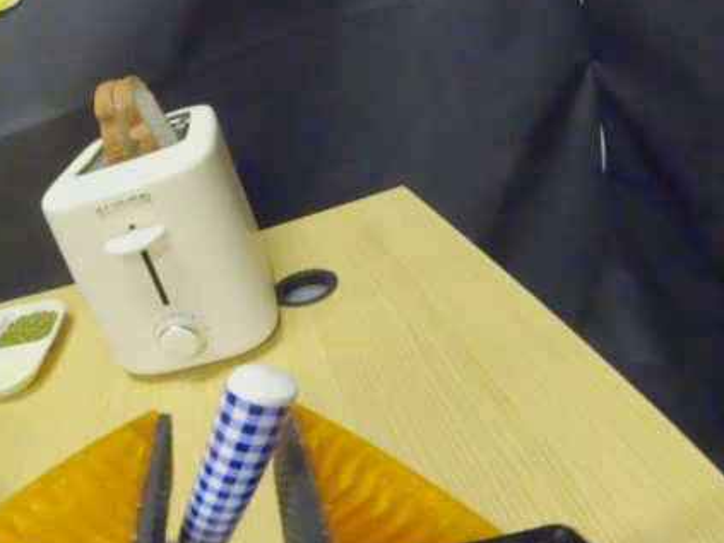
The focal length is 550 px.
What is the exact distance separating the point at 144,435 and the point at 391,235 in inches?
14.92

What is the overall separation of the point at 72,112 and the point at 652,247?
2.670 feet

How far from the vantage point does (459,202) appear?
2.438 ft

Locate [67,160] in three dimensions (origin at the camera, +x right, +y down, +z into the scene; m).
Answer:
(-0.346, -0.148, 0.574)

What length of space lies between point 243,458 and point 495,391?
0.713ft

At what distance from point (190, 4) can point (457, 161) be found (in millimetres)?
408

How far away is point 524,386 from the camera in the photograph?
0.950 ft

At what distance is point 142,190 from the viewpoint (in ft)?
0.951

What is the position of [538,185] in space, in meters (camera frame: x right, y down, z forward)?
(0.260, -0.131, 0.764)

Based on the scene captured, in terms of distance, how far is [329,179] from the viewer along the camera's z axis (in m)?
0.681

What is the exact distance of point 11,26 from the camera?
0.484 meters

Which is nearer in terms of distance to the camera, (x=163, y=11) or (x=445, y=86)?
(x=163, y=11)

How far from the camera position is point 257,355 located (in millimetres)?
368

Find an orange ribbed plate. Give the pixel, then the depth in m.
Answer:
(69,509), 0.088 m

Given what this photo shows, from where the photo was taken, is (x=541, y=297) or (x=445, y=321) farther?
(x=541, y=297)

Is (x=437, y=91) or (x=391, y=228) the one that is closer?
(x=391, y=228)

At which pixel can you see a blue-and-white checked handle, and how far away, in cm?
(231, 470), 10.1 cm

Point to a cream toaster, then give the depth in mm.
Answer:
(158, 256), 306 mm

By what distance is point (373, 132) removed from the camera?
67.0cm

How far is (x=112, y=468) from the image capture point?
0.108m
